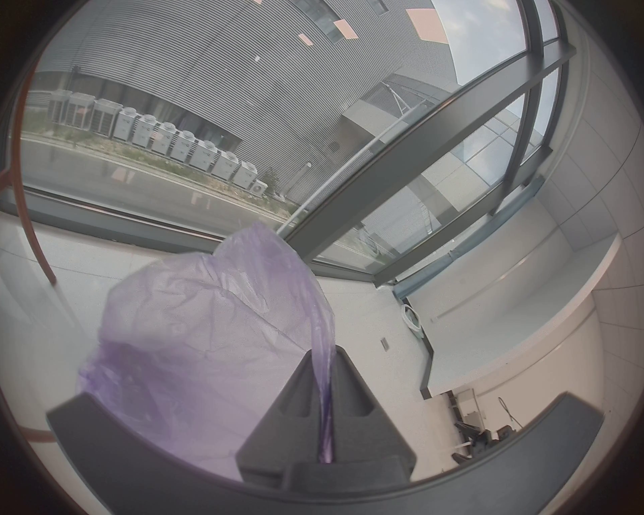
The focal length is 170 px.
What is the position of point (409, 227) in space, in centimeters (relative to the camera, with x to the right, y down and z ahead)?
(72.4, -24.7, 133.7)

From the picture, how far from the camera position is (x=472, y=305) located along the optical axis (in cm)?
200.8

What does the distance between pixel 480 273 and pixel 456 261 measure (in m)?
0.399

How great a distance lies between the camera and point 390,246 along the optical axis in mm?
1498

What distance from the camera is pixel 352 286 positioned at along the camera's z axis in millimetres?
1549

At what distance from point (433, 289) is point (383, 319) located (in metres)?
1.383

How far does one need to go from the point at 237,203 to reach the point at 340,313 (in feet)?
2.985

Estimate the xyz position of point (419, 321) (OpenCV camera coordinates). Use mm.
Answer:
(1475, 972, 2349)

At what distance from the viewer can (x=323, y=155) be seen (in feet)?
1.890

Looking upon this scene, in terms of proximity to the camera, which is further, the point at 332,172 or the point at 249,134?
the point at 332,172

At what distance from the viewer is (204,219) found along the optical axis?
1.959 ft

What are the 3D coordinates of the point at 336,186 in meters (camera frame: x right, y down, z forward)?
(0.064, -0.303, 0.713)

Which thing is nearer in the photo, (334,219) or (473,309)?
(334,219)

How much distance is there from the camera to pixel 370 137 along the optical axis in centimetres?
56.7

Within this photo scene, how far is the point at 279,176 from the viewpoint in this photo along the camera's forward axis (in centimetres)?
59.2

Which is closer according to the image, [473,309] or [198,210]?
[198,210]

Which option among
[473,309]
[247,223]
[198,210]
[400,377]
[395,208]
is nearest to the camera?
[198,210]

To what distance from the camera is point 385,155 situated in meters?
0.612

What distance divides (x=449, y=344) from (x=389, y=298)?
3.798 ft

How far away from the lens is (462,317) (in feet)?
6.793

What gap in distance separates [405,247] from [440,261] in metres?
0.976

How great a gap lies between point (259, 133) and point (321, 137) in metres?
0.202

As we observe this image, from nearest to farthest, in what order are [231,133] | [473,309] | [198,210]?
[231,133] → [198,210] → [473,309]
